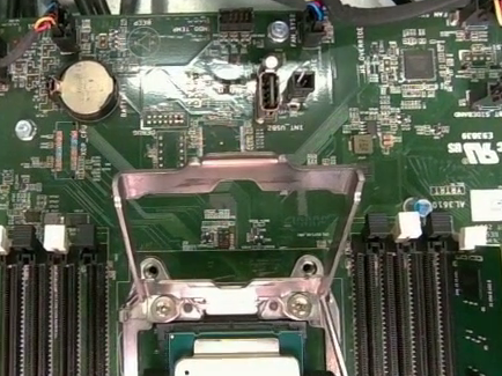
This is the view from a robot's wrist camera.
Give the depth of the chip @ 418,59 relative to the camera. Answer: It's about 16.9 cm away.
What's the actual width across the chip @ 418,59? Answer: Just about 1.1 cm.
